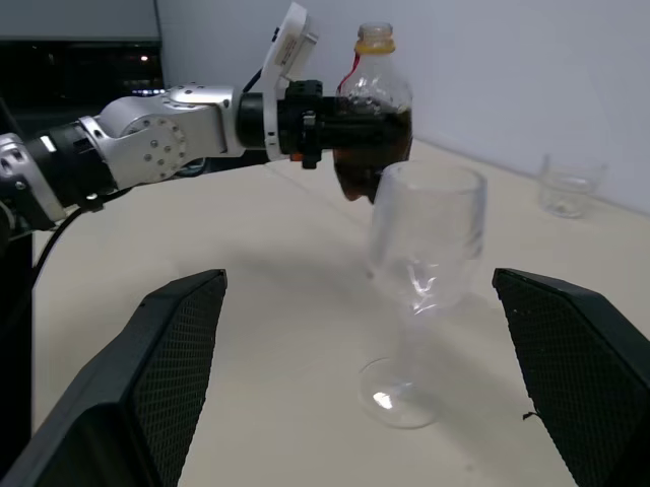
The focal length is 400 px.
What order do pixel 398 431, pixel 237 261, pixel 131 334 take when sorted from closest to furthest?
pixel 131 334
pixel 398 431
pixel 237 261

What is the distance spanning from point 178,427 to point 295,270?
38.8cm

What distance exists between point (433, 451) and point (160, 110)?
31.5cm

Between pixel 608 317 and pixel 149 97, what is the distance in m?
0.344

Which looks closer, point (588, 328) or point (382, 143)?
point (588, 328)

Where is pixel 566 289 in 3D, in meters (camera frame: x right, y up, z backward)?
(0.048, -0.009, -0.078)

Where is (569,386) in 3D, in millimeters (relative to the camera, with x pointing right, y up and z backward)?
(46, -26, -73)

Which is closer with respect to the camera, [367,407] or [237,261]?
[367,407]

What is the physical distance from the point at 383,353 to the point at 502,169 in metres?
0.571

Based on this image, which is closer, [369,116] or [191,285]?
[191,285]

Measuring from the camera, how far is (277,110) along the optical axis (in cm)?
32.6

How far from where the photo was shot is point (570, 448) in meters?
0.072

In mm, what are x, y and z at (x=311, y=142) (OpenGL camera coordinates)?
(-8, 83, -325)

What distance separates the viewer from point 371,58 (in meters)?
0.317

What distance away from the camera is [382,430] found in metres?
0.275

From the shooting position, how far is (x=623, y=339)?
6.5cm

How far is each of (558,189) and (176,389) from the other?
2.068ft

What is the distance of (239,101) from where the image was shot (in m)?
0.333

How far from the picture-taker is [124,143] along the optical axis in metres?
0.296

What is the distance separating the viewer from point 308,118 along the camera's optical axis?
31.7 cm

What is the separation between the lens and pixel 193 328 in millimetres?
80

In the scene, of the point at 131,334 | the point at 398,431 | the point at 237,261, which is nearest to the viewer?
the point at 131,334

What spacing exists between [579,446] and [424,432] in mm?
226
